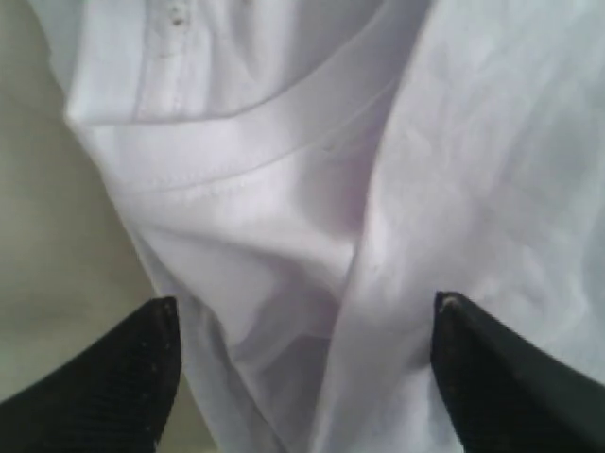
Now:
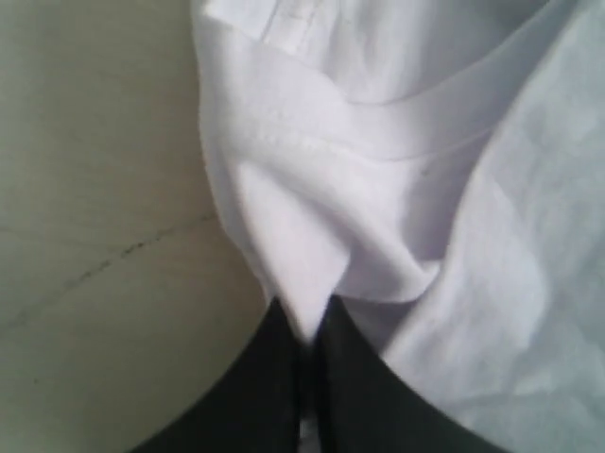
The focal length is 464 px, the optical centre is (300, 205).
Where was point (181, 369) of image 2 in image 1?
out of view
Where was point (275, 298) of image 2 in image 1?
on the gripper
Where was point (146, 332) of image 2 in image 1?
out of view
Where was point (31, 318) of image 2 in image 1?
out of view
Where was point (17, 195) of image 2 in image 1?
out of view
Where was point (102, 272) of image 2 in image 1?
out of view
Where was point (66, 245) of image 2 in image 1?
out of view
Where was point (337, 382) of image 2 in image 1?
on the gripper
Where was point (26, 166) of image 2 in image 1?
out of view
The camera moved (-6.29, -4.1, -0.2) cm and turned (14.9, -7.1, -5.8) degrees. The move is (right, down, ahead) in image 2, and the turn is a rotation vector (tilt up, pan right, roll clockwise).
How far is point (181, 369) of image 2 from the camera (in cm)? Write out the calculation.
Same point in image 1: out of view, so can't triangulate
Depth ≈ 12.6 cm
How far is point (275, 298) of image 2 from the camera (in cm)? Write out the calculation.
Same point in image 1: it moves with the camera, so can't triangulate
Depth ≈ 11.1 cm
